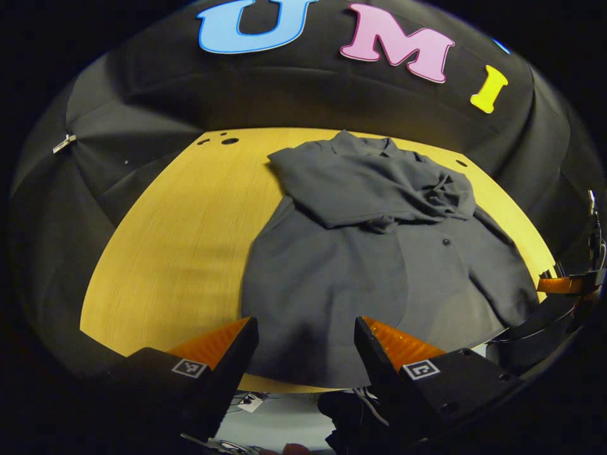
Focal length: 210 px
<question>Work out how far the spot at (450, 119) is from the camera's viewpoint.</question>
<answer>50.2 centimetres</answer>
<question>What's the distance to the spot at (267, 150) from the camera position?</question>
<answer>48.1 centimetres</answer>
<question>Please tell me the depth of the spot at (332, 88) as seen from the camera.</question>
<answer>45.9 centimetres</answer>
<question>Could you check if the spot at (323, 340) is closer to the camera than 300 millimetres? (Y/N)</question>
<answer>Y</answer>
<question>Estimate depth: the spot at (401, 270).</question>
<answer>23.3 centimetres</answer>
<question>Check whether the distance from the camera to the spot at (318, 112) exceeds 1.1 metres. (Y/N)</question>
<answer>N</answer>
